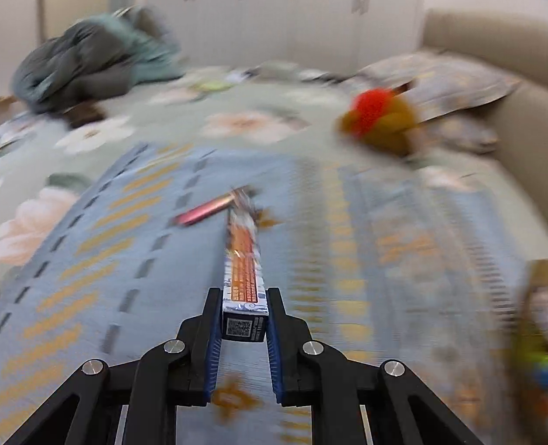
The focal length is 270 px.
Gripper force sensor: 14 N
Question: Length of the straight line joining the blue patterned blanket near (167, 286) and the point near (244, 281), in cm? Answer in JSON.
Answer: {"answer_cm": 13.5}

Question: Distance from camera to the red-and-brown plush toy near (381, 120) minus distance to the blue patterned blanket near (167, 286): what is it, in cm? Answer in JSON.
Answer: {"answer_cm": 24.0}

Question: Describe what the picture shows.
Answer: A black gripper holds a slim orange-and-white object above a bed with a blue patterned cover, with a red-and-brown plush toy, pillows and a heap of grey and teal fabric further back.

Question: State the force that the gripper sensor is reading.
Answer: The gripper force sensor reads 14 N.

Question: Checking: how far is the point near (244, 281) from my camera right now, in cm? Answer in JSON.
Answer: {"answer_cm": 12.3}

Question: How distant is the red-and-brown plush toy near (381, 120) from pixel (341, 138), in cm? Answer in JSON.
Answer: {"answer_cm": 11.3}

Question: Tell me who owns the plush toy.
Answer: Can't tell from the photo.

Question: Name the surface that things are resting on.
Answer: A bed with patterned bedding

